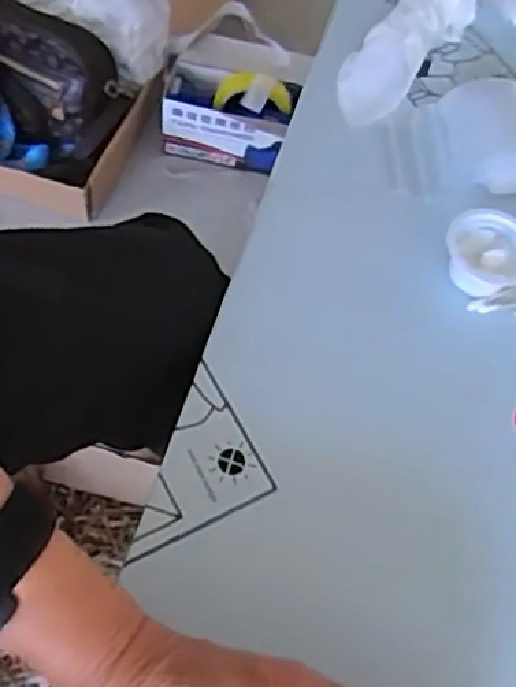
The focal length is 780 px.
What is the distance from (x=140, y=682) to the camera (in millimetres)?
283

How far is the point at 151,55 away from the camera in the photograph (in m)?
1.056

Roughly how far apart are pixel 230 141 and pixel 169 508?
2.484 feet

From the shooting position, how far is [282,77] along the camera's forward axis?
41.41 inches

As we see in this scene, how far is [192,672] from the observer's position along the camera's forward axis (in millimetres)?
287

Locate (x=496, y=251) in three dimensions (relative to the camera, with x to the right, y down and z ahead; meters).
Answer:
(0.140, -0.055, 0.453)

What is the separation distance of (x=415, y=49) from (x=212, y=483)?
33.6 centimetres

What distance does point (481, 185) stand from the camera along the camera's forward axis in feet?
1.621

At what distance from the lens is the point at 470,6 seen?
1.803ft

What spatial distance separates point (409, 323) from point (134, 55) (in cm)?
70.6

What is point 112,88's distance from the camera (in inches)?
38.87

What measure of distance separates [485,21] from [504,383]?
30.6cm

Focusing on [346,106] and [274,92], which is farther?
[274,92]

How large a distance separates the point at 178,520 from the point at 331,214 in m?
0.219

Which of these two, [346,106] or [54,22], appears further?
[54,22]

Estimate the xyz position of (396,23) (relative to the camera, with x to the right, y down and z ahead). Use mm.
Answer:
(97, -223, 541)

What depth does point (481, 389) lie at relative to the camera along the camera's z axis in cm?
43.6

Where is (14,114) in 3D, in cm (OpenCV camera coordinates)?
(-31.0, -29.4, 100.4)

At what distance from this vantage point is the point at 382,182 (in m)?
0.501

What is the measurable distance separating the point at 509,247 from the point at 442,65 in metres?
0.186
